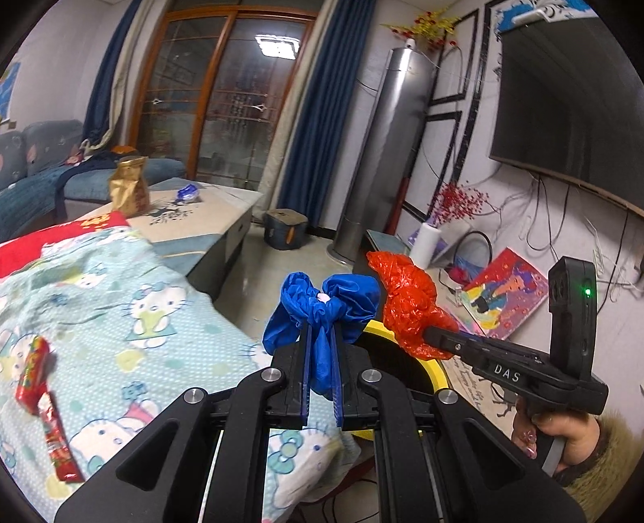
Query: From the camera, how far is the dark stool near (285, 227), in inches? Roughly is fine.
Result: Approximately 70 inches.
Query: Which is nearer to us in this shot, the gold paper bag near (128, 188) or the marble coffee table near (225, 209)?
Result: the gold paper bag
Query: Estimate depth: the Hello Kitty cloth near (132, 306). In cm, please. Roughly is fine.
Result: About 26 centimeters from the camera.
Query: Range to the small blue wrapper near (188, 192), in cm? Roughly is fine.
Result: The small blue wrapper near (188, 192) sits about 109 centimeters away.
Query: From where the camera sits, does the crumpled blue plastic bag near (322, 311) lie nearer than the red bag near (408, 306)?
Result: yes
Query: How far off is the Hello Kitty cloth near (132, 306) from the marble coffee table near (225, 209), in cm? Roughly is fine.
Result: I get 94 centimeters.
